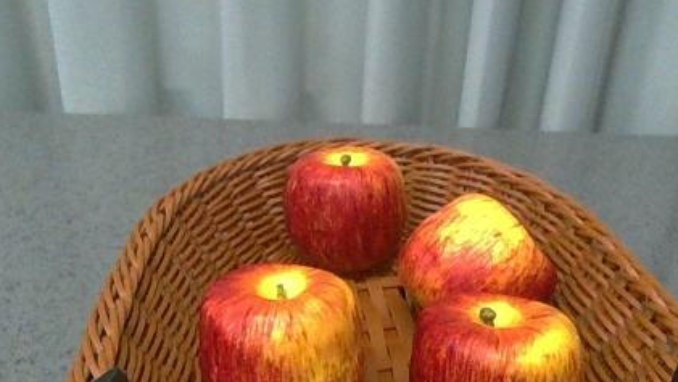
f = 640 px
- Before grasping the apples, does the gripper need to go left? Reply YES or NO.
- YES.
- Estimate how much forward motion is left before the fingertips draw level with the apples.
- 10.3 centimeters more.
